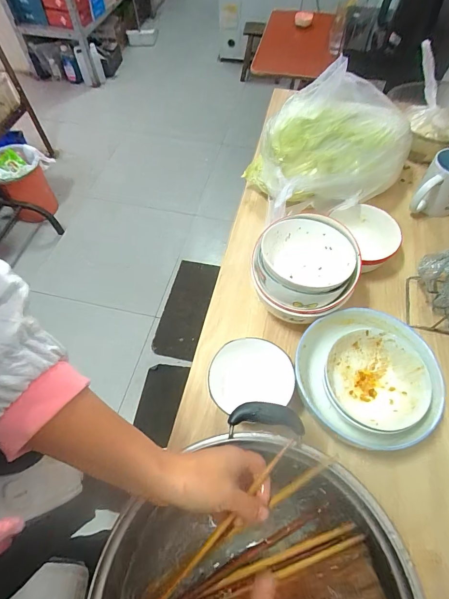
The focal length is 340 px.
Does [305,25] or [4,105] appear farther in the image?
[305,25]

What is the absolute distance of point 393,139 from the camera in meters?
0.600

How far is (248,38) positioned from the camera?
2.285m

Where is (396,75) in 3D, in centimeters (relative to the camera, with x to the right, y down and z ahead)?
(56.7, -73.8, 110.2)

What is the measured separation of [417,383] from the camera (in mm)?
417

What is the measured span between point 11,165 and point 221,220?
0.944 m

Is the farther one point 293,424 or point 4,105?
point 4,105

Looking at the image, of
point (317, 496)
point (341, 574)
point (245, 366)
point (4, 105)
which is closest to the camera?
point (341, 574)

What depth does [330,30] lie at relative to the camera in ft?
5.478

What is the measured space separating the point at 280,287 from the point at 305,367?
11.9 centimetres

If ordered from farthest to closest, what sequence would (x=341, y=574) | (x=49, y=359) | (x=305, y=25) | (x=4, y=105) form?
(x=305, y=25) > (x=4, y=105) > (x=341, y=574) > (x=49, y=359)

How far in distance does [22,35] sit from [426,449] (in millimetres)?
2880

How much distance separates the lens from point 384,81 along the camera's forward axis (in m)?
1.105

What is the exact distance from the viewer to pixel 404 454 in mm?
440

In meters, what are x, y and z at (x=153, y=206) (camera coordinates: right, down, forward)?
(-0.364, -0.473, 1.714)

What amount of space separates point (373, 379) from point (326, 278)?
0.158 meters

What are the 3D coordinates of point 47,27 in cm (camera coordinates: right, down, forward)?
(-110.4, -169.3, 208.6)

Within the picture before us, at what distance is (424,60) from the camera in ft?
2.245

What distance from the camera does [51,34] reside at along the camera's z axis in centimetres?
207.3

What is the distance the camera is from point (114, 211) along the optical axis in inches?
67.35

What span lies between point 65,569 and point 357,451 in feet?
1.152

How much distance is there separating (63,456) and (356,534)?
28.3 centimetres
